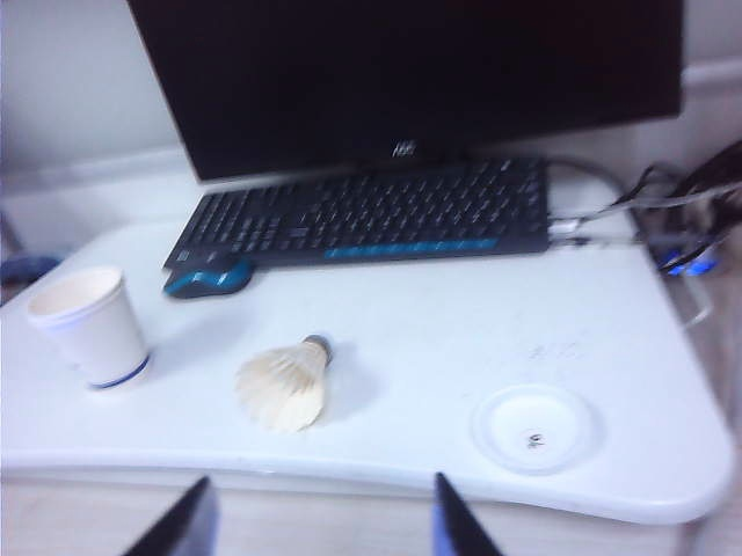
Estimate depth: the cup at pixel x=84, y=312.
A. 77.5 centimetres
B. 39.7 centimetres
B.
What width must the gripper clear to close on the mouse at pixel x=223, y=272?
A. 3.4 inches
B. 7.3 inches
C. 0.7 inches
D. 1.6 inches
D.
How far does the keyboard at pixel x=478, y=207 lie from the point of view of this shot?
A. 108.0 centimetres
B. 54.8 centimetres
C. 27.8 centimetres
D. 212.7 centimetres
B.
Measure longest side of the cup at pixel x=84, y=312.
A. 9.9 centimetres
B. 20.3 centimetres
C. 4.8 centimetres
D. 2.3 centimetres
A.
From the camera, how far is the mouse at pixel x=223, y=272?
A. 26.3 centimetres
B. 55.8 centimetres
B.
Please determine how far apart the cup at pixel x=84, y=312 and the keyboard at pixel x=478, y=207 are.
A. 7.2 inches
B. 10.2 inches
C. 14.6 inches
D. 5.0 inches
C.
